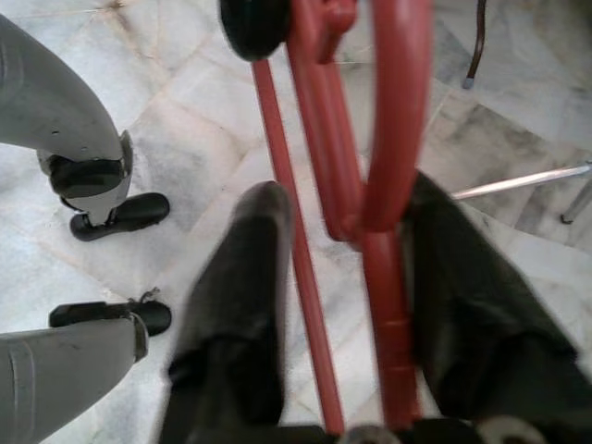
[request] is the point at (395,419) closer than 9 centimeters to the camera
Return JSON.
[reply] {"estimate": true}
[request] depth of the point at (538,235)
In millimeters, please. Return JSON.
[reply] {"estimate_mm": 980}
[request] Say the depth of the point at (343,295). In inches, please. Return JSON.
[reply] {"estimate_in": 32.5}
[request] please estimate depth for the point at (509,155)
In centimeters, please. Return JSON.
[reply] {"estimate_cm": 102.1}
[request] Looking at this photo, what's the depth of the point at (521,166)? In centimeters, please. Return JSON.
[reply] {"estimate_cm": 102.0}
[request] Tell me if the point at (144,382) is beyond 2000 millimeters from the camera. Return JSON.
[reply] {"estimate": false}
